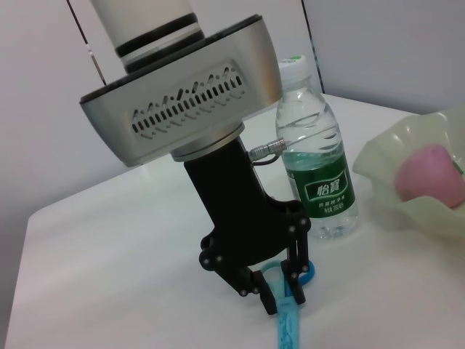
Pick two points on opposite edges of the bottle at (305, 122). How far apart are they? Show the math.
Actual span ≈ 18.0 cm
Endpoints: (291, 57), (331, 238)
Span in the image = √((331 - 291)² + (238 - 57)²) = 185 px
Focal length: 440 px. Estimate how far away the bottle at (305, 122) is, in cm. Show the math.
Depth = focal length × actual span / span in the image = 440 × 18.0 / 185 = 42.8 cm
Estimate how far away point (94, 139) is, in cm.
81.0
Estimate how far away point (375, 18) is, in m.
0.68
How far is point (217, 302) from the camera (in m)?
0.41
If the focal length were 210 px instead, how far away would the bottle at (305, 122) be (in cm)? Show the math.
Depth = focal length × actual span / span in the image = 210 × 18.0 / 185 = 20.4 cm
